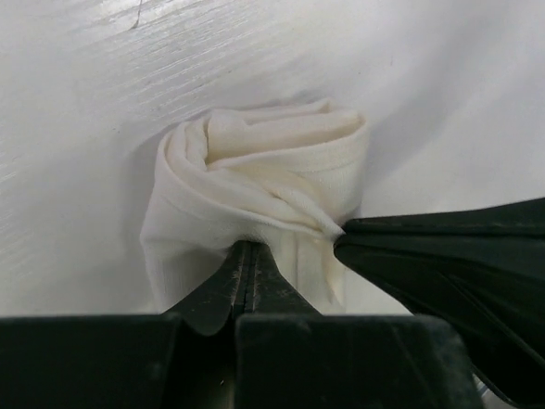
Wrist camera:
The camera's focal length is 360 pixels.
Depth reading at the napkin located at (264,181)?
12.9 cm.
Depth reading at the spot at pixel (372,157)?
18.7 cm.
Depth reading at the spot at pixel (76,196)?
11.8 cm.
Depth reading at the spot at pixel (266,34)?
13.6 cm.
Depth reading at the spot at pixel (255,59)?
13.7 cm.
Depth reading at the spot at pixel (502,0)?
20.4 cm.
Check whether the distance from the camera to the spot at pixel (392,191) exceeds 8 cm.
Yes.
